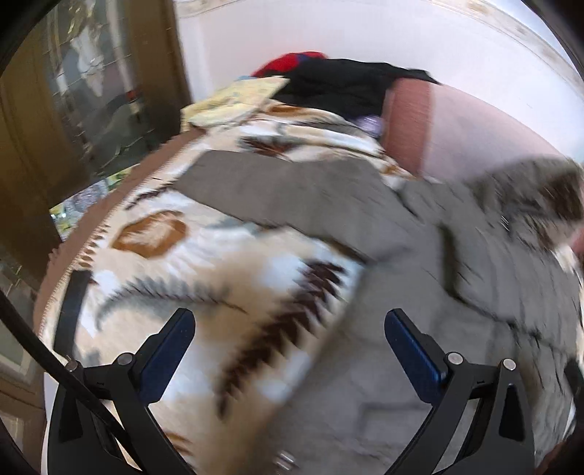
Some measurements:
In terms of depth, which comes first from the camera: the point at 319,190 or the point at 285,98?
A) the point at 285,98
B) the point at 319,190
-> B) the point at 319,190
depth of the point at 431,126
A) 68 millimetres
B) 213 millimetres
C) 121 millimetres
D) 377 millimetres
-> D) 377 millimetres
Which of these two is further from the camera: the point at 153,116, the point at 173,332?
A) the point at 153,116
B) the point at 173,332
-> A) the point at 153,116
